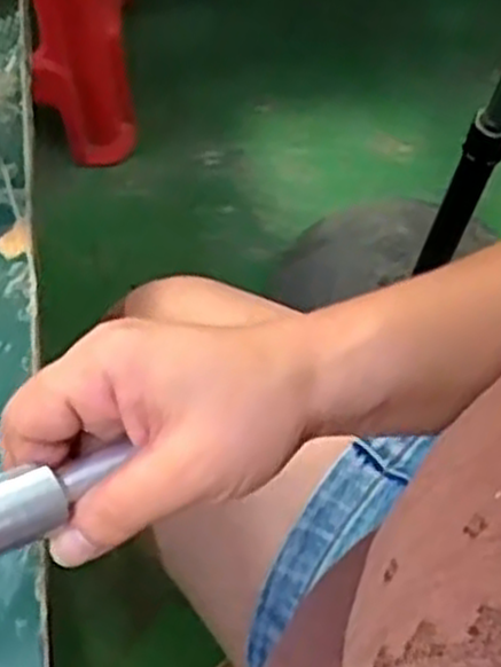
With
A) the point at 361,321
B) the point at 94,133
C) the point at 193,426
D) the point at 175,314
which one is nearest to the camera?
the point at 193,426

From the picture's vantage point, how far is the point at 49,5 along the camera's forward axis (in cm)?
107.7

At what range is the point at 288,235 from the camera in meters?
1.272

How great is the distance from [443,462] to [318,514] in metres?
0.236

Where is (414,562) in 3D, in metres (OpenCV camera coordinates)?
(0.042, 0.059, 0.233)

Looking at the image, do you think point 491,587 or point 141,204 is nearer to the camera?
point 491,587

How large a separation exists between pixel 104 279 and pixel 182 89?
34.9 centimetres

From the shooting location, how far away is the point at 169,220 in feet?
4.490

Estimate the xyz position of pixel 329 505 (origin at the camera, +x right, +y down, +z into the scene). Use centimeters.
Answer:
(4.2, 9.3, 48.2)

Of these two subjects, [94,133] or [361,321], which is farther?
[94,133]

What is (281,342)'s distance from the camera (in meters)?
0.303

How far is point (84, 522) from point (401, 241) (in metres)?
1.039

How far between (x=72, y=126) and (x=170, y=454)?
40.43 inches

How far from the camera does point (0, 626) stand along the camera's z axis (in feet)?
1.028

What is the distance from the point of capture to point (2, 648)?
31.0 cm

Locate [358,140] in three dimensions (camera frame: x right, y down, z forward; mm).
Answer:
(165, -297, 1389)

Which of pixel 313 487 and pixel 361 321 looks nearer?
pixel 361 321

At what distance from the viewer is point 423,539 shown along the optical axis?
0.234 meters

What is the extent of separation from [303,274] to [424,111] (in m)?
0.549

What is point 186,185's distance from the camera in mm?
1364

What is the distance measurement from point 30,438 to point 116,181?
3.567 feet

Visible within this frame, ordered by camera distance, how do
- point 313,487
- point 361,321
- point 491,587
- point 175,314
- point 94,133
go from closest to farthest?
point 491,587 < point 361,321 < point 313,487 < point 175,314 < point 94,133

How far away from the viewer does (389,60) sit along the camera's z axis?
1.557 metres
